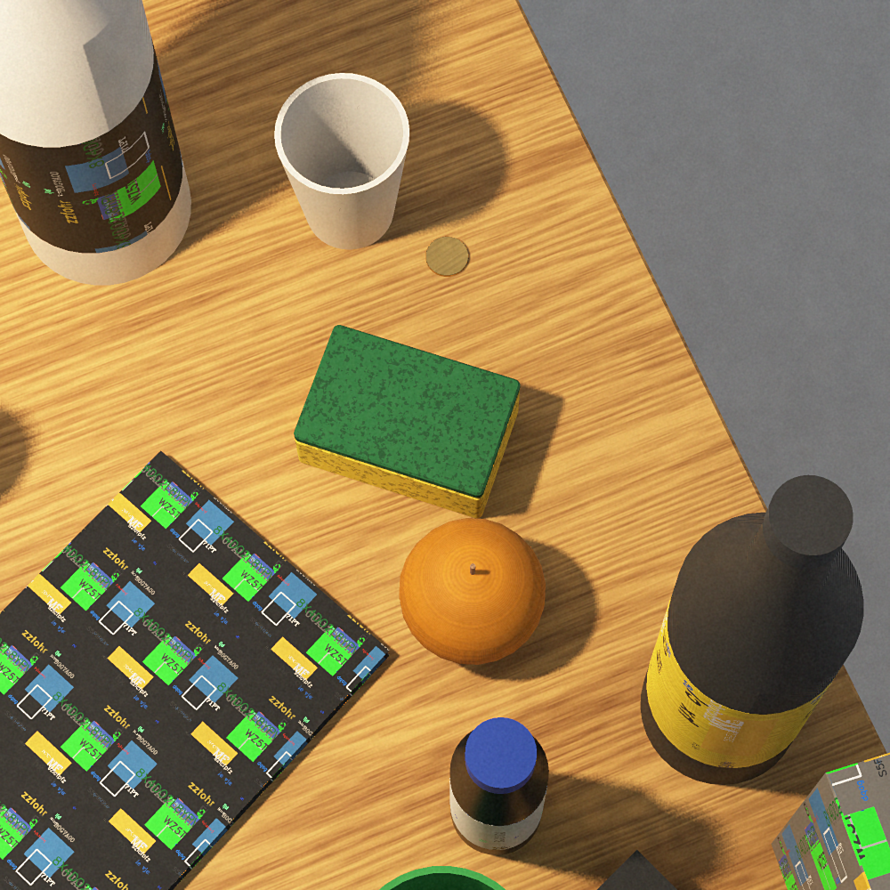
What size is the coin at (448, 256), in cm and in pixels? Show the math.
Actual span ≈ 2.1 cm
Endpoints: (425, 256), (467, 256)
Apparent span = 467 - 425 = 42 px
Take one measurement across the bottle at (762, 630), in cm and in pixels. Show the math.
Actual span ≈ 7.4 cm
Endpoints: (677, 576), (834, 677)
Apparent span = √((834 - 677)² + (677 - 576)²) = 187 px
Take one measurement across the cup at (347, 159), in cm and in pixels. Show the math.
Actual span ≈ 6.2 cm
Endpoints: (291, 184), (409, 132)
Apparent span = √((409 - 291)² + (184 - 132)²) = 129 px
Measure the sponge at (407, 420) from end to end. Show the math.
Actual span ≈ 9.9 cm
Endpoints: (310, 389), (504, 451)
Apparent span = √((504 - 310)² + (451 - 389)²) = 204 px
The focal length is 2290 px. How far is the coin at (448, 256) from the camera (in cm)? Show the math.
Depth = focal length × actual span / apparent span = 2290 × 2.1 / 42 = 114.5 cm
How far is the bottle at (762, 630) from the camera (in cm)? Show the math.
Depth = focal length × actual span / apparent span = 2290 × 7.4 / 187 = 90.6 cm
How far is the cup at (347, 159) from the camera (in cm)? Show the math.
Depth = focal length × actual span / apparent span = 2290 × 6.2 / 129 = 110.1 cm
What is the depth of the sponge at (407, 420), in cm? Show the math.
Depth = focal length × actual span / apparent span = 2290 × 9.9 / 204 = 111.1 cm
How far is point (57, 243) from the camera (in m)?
1.129
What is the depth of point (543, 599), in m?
1.073
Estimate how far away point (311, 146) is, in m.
1.152
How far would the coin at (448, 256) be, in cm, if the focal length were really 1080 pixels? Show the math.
Depth = focal length × actual span / apparent span = 1080 × 2.1 / 42 = 54.0 cm
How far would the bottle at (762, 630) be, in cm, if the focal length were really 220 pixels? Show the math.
Depth = focal length × actual span / apparent span = 220 × 7.4 / 187 = 8.7 cm
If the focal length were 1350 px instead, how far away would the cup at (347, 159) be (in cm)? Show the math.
Depth = focal length × actual span / apparent span = 1350 × 6.2 / 129 = 64.9 cm
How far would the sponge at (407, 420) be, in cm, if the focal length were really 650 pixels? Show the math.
Depth = focal length × actual span / apparent span = 650 × 9.9 / 204 = 31.5 cm
